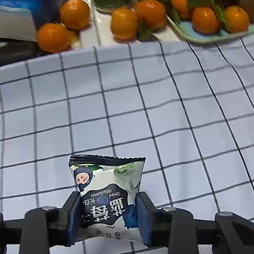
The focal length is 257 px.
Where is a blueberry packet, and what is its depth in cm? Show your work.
Pixel: (108, 185)
Edge pixels: (102, 235), (107, 156)
Apparent size = √((107 - 102)² + (235 - 156)²) = 79 px
Actual size ≈ 4.5 cm
Depth = focal length · actual size / apparent size = 257 · 4.5 / 79 = 14.6 cm
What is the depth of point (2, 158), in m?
0.266
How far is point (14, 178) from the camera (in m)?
0.252
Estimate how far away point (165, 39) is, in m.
0.327
